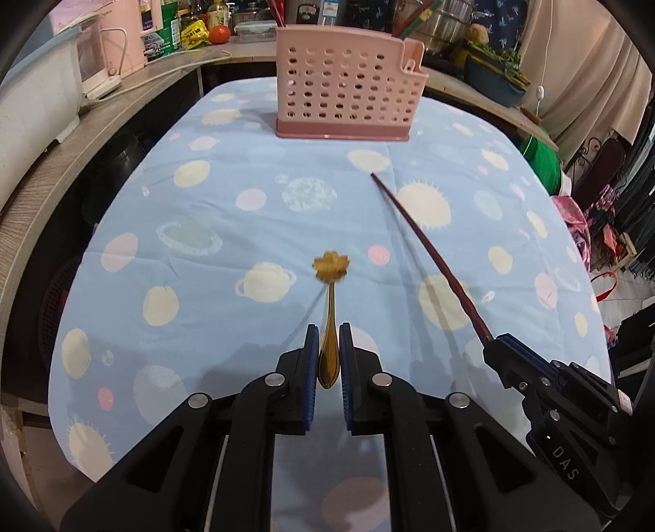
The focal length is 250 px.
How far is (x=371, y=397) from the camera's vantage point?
0.072 metres

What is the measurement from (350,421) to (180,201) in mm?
241

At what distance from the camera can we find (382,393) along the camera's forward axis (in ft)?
0.230

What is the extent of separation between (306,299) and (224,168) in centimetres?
17.4

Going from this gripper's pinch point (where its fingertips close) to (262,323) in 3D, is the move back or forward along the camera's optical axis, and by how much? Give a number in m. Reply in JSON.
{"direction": "forward", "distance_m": 0.037}

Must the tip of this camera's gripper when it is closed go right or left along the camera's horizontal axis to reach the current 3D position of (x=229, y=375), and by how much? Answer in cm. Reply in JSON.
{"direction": "left", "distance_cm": 6.5}

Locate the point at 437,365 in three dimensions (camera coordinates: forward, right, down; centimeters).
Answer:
(16.4, 8.1, 7.4)

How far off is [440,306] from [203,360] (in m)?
0.183

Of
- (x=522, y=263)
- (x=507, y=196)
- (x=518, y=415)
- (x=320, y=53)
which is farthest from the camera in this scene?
(x=507, y=196)

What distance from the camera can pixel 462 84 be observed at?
539 millimetres

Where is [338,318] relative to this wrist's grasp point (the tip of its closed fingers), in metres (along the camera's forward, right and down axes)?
(0.045, 0.007, 0.003)

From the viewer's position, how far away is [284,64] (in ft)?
0.665

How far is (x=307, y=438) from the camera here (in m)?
0.131

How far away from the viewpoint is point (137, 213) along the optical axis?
0.203 m

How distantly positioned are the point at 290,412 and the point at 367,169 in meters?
0.254

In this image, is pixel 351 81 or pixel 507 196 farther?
pixel 507 196

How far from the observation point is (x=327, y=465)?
0.403ft

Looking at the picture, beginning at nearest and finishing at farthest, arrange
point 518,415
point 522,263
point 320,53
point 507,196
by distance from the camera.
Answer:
point 518,415, point 320,53, point 522,263, point 507,196

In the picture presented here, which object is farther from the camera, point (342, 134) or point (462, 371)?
point (342, 134)

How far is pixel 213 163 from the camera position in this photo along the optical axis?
0.247m

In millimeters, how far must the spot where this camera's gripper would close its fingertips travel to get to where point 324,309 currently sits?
48

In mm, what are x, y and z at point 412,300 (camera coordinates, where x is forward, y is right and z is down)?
(189, 66, 27)

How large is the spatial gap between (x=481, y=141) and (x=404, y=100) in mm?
225

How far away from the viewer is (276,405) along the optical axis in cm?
6.9

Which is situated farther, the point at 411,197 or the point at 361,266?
the point at 411,197

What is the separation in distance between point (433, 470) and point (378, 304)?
146 mm

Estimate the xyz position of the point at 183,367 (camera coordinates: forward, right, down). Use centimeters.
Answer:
(14.3, -10.0, 7.0)
